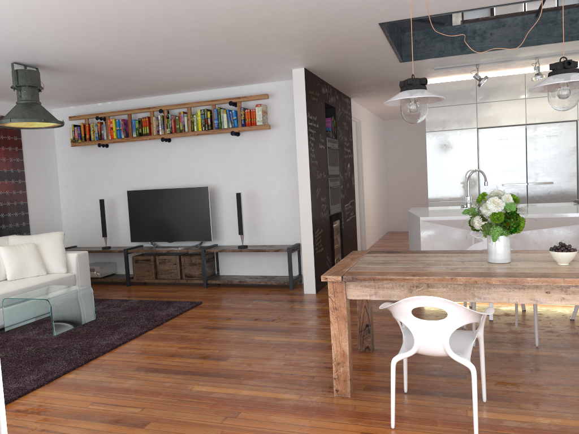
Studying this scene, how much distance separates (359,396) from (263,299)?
2.64 m

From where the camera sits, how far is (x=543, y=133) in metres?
6.14

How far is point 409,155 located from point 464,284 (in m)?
8.77

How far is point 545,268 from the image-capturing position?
9.13ft

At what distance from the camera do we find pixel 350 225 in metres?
7.52

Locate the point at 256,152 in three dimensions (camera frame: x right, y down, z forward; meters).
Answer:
(-0.41, -0.82, 6.31)

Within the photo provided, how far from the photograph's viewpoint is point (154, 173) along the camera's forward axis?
6.82 m

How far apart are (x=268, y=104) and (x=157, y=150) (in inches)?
66.8

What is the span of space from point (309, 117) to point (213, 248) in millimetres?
2066

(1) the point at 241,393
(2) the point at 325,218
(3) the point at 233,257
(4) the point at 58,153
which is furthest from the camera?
(4) the point at 58,153

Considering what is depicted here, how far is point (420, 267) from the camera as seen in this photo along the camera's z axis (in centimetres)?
302

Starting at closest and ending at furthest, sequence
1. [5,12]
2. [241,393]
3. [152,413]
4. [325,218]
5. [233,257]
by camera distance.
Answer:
[152,413] < [241,393] < [5,12] < [325,218] < [233,257]

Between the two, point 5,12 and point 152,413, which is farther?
point 5,12

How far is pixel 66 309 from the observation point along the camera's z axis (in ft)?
15.2

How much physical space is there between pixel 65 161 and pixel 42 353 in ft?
13.1

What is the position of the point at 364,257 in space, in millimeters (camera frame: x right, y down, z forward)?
(517, 283, 3458)

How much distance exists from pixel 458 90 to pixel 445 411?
4.72m

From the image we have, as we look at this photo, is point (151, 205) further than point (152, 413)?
Yes

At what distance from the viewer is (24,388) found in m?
3.32

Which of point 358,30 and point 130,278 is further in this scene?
point 130,278

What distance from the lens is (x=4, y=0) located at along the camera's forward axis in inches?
123

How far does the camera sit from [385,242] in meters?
9.66

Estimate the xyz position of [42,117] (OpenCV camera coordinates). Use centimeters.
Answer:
(-225, -90, 457)
